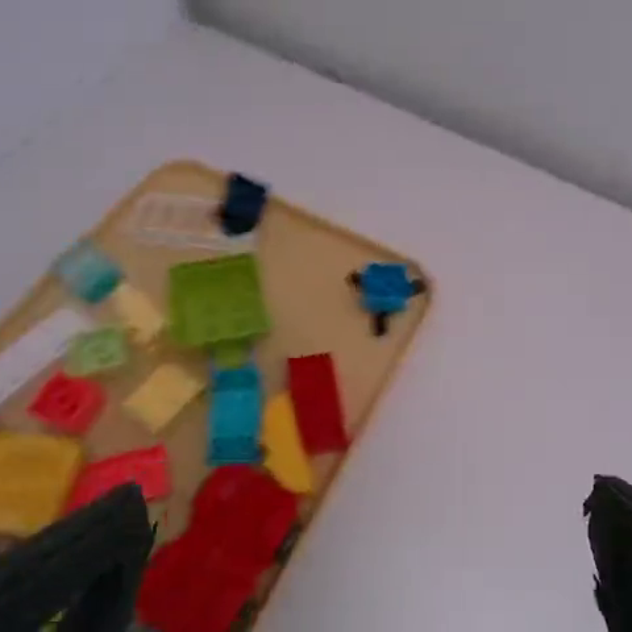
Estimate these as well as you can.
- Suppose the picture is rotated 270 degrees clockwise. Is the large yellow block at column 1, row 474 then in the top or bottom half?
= bottom
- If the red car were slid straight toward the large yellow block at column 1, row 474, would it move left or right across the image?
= left
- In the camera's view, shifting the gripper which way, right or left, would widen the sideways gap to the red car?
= right
